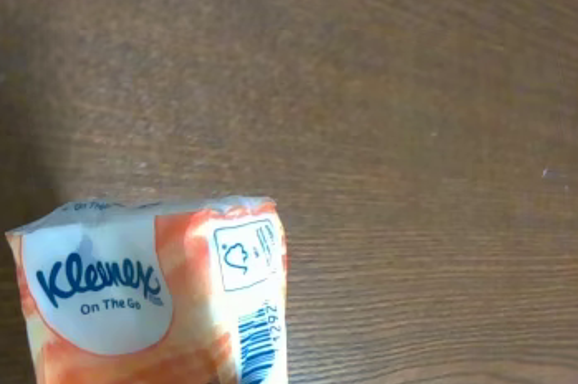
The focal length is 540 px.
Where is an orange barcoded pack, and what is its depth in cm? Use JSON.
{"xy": [151, 280], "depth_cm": 9.0}
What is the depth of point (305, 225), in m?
0.186
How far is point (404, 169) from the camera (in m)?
0.214
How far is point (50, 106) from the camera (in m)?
0.137
